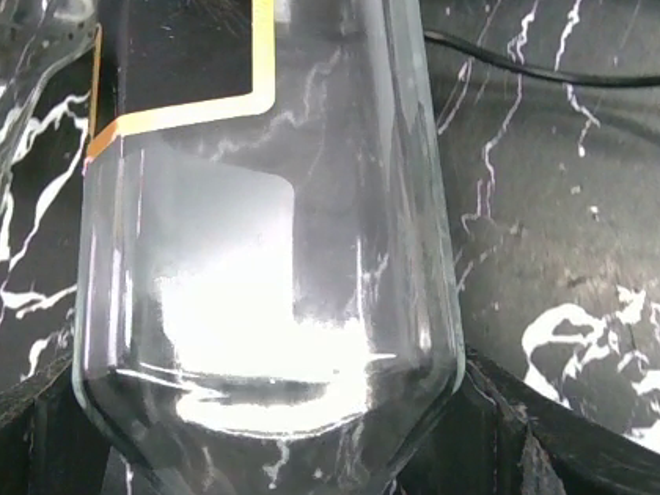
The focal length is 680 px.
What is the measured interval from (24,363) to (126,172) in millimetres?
175

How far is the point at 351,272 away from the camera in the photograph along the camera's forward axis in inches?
4.36

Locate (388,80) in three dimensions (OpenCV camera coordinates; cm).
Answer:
(1.1, -3.0, 12.5)

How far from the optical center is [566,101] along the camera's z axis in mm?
206

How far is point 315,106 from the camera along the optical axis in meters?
0.119

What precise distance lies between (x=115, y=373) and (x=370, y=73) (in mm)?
68

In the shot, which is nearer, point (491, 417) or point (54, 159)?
point (491, 417)

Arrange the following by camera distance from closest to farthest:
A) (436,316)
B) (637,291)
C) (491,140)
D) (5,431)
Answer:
(5,431) < (436,316) < (637,291) < (491,140)

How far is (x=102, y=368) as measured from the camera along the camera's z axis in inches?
4.20

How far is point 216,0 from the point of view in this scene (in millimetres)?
124

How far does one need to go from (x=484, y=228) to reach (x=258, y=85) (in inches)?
4.29

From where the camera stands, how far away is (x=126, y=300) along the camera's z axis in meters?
0.108

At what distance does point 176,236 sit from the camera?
111 mm

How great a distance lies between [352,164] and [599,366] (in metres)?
0.114

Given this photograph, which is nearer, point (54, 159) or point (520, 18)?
point (520, 18)

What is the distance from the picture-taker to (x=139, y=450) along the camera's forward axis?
109 mm

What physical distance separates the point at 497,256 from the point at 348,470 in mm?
113

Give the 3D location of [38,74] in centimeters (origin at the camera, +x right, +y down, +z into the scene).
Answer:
(-10.3, -6.1, 24.1)

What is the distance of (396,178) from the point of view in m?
0.119

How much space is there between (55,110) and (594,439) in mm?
244

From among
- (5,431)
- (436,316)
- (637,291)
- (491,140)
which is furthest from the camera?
(491,140)

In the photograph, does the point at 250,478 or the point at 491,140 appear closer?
the point at 250,478

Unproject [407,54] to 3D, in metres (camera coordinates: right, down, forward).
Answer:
(0.015, -0.037, 0.132)
